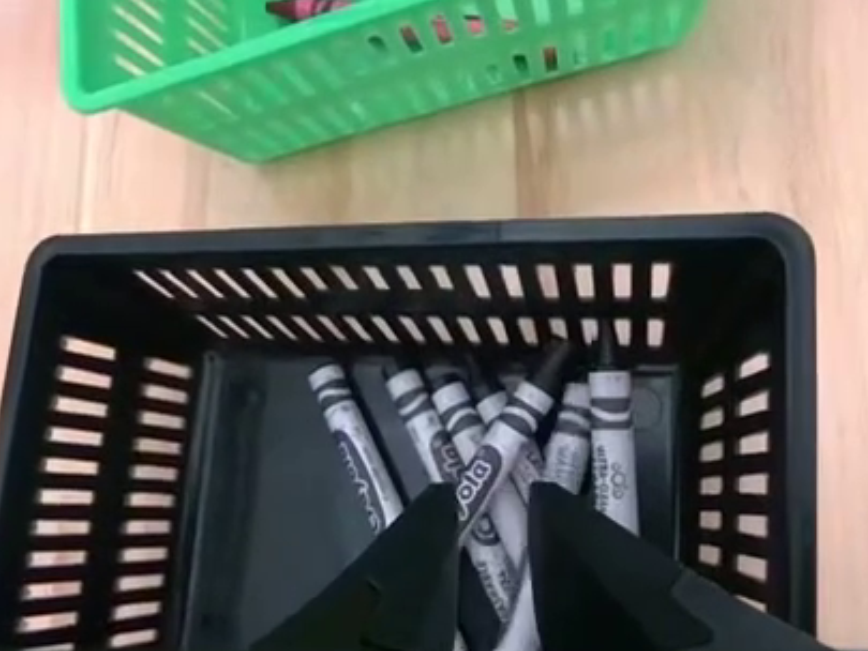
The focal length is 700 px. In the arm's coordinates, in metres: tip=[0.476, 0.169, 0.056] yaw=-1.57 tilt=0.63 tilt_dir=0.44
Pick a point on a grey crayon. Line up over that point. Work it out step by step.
Grey crayon: at (485, 536)
Spot straight below the gripper: (553, 514)
Error right in the image ~ -0.013 m
Error up in the image ~ -0.005 m
Image right, in the arm's axes = (cos(yaw), sin(yaw)) = (cos(-1.57), sin(-1.57)) = (0.001, -1.000)
Image up, in the arm's axes = (-sin(yaw), cos(yaw)) = (1.000, 0.001)
Move = error right * image right + error up * image up = -0.013 * (0.001, -1.000) + (-0.005) * (1.000, 0.001) = (-0.005, 0.013) m
Goal = tip + move = (0.476, 0.169) + (-0.005, 0.013) = (0.471, 0.182) m
Length of the move = sqrt((-0.005)**2 + 0.013**2) = 0.014 m
Already lined up (within 0.02 m)? 0.014 < 0.02, so yes
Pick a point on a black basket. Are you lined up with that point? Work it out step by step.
Black basket: at (73, 512)
Spot straight below the gripper: (553, 514)
Error right in the image ~ -0.102 m
Error up in the image ~ 0.000 m
Image right, in the arm's axes = (cos(yaw), sin(yaw)) = (cos(-1.57), sin(-1.57)) = (0.001, -1.000)
Image up, in the arm's axes = (-sin(yaw), cos(yaw)) = (1.000, 0.001)
Move = error right * image right + error up * image up = -0.102 * (0.001, -1.000) + 0.000 * (1.000, 0.001) = (0.000, 0.102) m
Goal = tip + move = (0.476, 0.169) + (0.000, 0.102) = (0.476, 0.271) m
Length of the move = sqrt(0.000**2 + 0.102**2) = 0.102 m
Lined up (within 0.02 m)? 0.102 >= 0.02, so no
